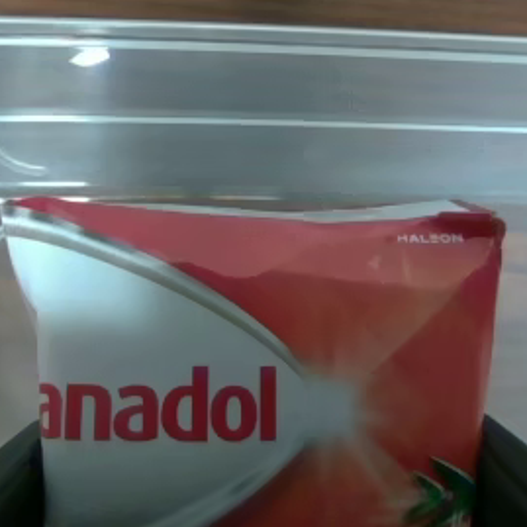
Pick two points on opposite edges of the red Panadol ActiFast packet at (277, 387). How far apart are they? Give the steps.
True size ≈ 5.5 cm
Endpoints: (40, 387), (484, 387)
Apparent size = 484 - 40 = 444 px
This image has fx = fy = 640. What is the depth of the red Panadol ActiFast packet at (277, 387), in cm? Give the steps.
Depth = focal length × true size / apparent size = 640 × 5.5 / 444 = 7.9 cm
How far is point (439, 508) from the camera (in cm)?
7.9
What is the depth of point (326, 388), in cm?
7.8
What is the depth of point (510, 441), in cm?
8.2
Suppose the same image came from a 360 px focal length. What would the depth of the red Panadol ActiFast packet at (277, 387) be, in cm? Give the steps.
Depth = focal length × true size / apparent size = 360 × 5.5 / 444 = 4.5 cm
